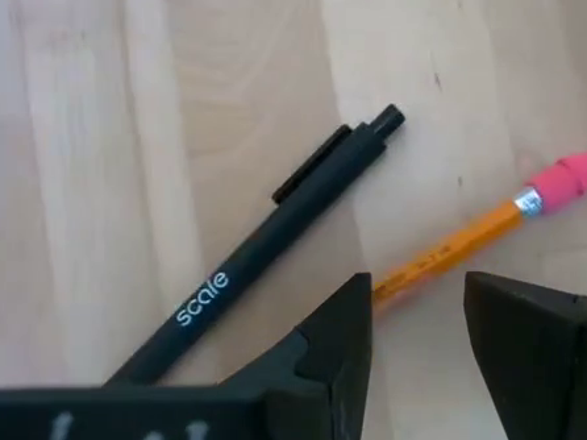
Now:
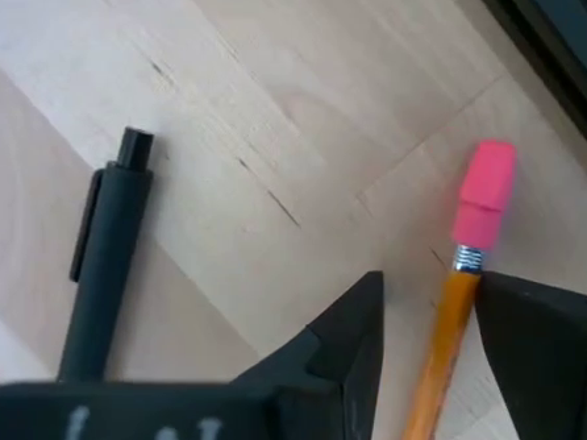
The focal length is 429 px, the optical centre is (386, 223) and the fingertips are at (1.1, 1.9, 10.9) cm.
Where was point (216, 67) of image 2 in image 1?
[481, 102]
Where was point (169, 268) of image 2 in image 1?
[347, 222]
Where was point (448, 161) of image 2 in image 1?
out of view
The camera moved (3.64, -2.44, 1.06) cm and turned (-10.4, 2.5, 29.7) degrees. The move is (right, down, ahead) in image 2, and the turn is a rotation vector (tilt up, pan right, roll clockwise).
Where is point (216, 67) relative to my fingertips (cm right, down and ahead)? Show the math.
Same point in image 1: (481, 102)
Lens distortion: small
Without the rotation = (481, 102) rotated by (10.4, -2.5, -29.7) degrees = (371, -13)
Shift in x = 371 - 216 = 155 px
Pixels from centre = 371 - 386 = -15 px
Depth = (focal length * move right - pixels from centre * move ahead) / shift = (429 * 3.64 - (-15) * 1.06) / 155 = (1561.56 - (-15.9)) / 155 = 1577.46 / 155 = 10.2 cm
Right of the camera = (x - centre x) * depth / focal length = (216 - 386) * 10.2 / 429 = -4.0 cm
Down from the camera = (y - centre y) * depth / focal length = (67 - 223) * 10.2 / 429 = -3.7 cm
From the fingertips = (right, down, depth) - fingertips = (-4.0, -3.7, 10.2) - (1.1, 1.9, 10.9) = (-5.1, -5.6, -0.7) cm
Would the fingertips close on that exact spot? no
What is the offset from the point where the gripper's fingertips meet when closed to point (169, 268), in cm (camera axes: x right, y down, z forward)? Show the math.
Same point in image 1: (347, 222)
Lens distortion: small
Without the rotation = (347, 222) rotated by (10.4, -2.5, -29.7) degrees = (313, 171)
Shift in x = 313 - 169 = 144 px
Pixels from centre = 313 - 386 = -73 px
Depth = (focal length * move right - pixels from centre * move ahead) / shift = (429 * 3.64 - (-73) * 1.06) / 144 = (1561.56 - (-77.38)) / 144 = 1638.94 / 144 = 11.4 cm
Right of the camera = (x - centre x) * depth / focal length = (169 - 386) * 11.4 / 429 = -5.8 cm
Down from the camera = (y - centre y) * depth / focal length = (268 - 223) * 11.4 / 429 = 1.2 cm
From the fingertips = (right, down, depth) - fingertips = (-5.8, 1.2, 11.4) - (1.1, 1.9, 10.9) = (-6.9, -0.7, 0.5) cm
Would the fingertips close on that exact spot? no
